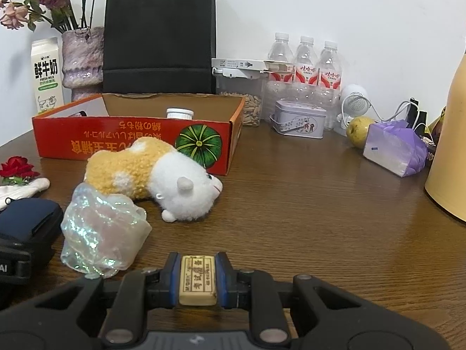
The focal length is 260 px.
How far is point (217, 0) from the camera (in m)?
0.506
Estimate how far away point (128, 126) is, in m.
0.325
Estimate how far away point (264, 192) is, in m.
0.301
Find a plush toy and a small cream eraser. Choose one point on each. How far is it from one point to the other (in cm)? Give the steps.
Plush toy: at (148, 169), depth ≈ 25.3 cm
Small cream eraser: at (197, 290), depth ≈ 10.4 cm
Offset across the image ≈ 8.1 cm
Depth offset = 25.3 − 10.4 = 14.9 cm
Straight-line distance = √(offset across the image² + depth offset²) = √(8.1² + 14.9²) = 17.0 cm
